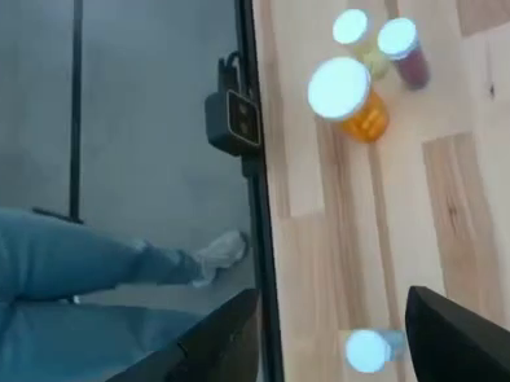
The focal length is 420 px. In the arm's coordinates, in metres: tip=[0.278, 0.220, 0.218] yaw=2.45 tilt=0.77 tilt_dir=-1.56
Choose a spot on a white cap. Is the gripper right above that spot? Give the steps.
White cap: at (341, 82)
Where the gripper would land: (481, 314)
Gap right in the image ≈ -0.067 m
Gap up in the image ≈ 0.159 m
Image right, in the arm's axes = (cos(yaw), sin(yaw)) = (cos(2.45), sin(2.45)) = (-0.770, 0.638)
Image up, in the arm's axes = (-sin(yaw), cos(yaw)) = (-0.638, -0.770)
Move = gap right × image right + gap up × image up = -0.067 × (-0.770, 0.638) + 0.159 × (-0.638, -0.770) = (-0.050, -0.165) m
Target = tip + move = (0.278, 0.220) + (-0.050, -0.165) = (0.228, 0.055) m
Distance to move = √((-0.050)² + (-0.165)²) = 0.172 m
Lined up (within 0.02 m)? 0.172 ≥ 0.02, so no
